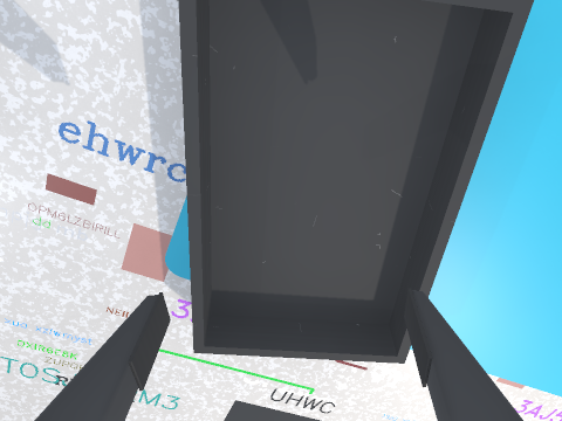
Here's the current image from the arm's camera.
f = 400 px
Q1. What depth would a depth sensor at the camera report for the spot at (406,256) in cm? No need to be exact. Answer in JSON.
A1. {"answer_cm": 18}

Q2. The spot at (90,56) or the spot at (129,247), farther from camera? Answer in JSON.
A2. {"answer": "spot at (129,247)"}

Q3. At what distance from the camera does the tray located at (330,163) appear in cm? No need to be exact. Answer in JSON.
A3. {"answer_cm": 16}

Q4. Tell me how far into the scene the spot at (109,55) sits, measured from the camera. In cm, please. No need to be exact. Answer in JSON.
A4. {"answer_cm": 14}

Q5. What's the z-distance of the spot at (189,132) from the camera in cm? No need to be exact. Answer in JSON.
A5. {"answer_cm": 13}

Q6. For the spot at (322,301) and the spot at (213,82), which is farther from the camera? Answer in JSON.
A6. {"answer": "spot at (322,301)"}

